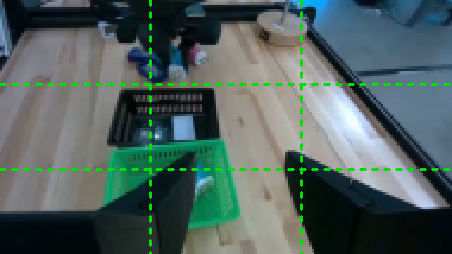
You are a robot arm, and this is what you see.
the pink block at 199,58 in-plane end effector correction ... 7 cm left / 2 cm up
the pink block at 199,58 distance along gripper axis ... 43 cm
